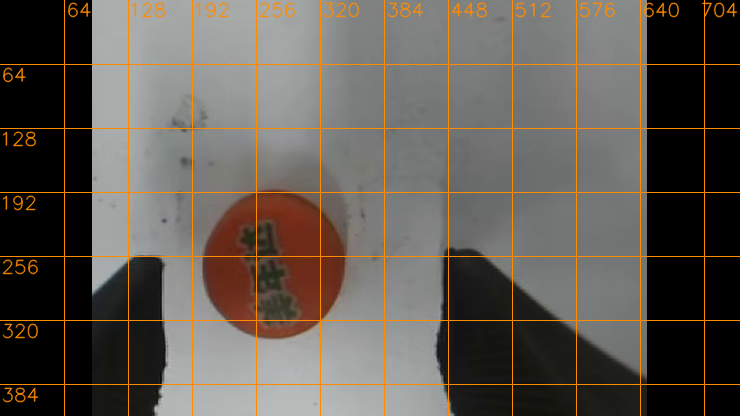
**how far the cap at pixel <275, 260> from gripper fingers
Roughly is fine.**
1 cm

